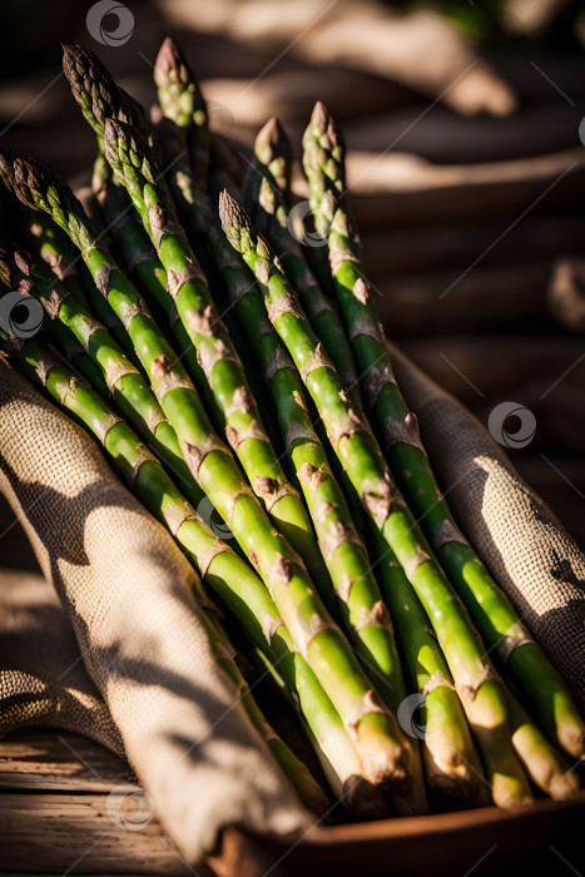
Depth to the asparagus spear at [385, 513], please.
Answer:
21.3 cm.
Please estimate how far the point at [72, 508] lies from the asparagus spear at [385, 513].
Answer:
8.7 cm.
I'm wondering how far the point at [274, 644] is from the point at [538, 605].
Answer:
7.3 cm.
